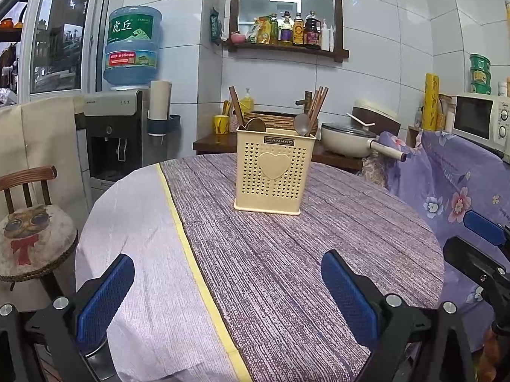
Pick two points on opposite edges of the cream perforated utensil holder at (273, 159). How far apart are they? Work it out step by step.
Physical span ≈ 12.9 cm
Edge pixels: (237, 167), (306, 174)
Span in the image = √((306 − 237)² + (174 − 167)²) = 69 px
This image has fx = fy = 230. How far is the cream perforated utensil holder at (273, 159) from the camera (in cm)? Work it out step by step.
Depth = focal length × physical span / span in the image = 230 × 12.9 / 69 = 43.0 cm
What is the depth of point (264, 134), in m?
0.39
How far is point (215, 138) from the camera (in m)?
1.19
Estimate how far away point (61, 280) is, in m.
0.65
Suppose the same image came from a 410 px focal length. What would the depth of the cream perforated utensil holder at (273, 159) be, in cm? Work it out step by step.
Depth = focal length × physical span / span in the image = 410 × 12.9 / 69 = 76.7 cm
